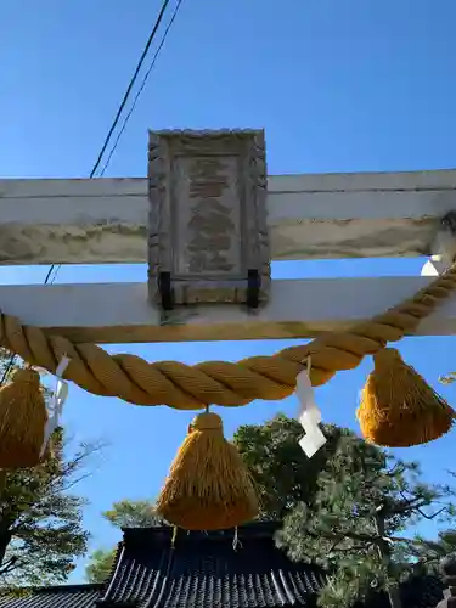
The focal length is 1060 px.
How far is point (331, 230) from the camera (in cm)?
490.3
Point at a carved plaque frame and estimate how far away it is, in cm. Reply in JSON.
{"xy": [208, 214], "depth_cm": 470.6}
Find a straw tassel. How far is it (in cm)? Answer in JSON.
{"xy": [208, 482], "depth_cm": 445.6}
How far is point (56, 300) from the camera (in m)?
4.682
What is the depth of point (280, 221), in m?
4.836
